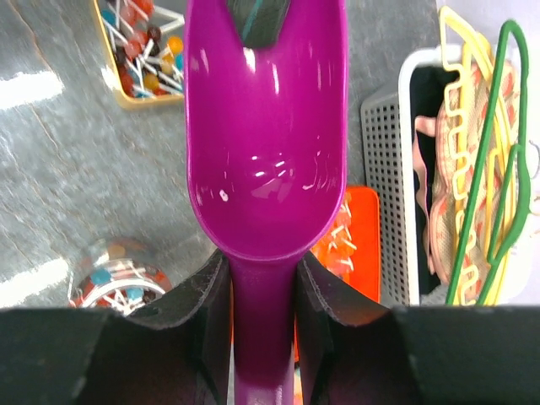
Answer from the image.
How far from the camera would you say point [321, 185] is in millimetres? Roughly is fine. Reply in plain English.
Point [321, 185] sits about 128 mm away.
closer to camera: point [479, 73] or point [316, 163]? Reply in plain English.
Point [316, 163], by the look of it.
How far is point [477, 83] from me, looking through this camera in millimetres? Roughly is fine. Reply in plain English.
Maybe 380 mm.
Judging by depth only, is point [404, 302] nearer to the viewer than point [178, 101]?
No.
